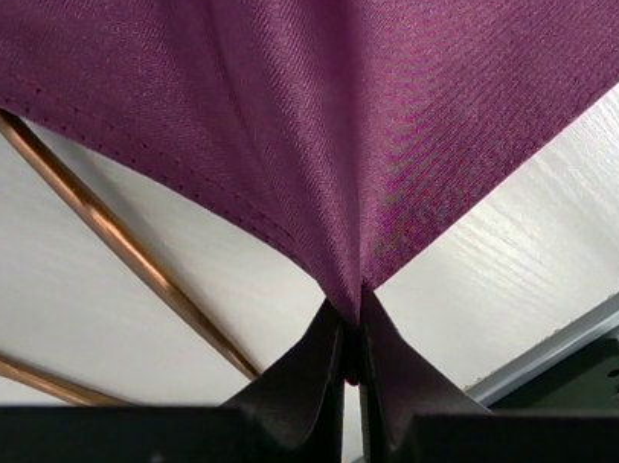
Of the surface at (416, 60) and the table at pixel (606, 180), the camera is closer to the surface at (416, 60).
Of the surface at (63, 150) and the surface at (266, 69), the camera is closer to the surface at (266, 69).
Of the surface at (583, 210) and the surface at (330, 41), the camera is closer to the surface at (330, 41).
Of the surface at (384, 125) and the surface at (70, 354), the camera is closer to the surface at (384, 125).
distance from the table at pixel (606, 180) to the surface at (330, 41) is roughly 0.112 m
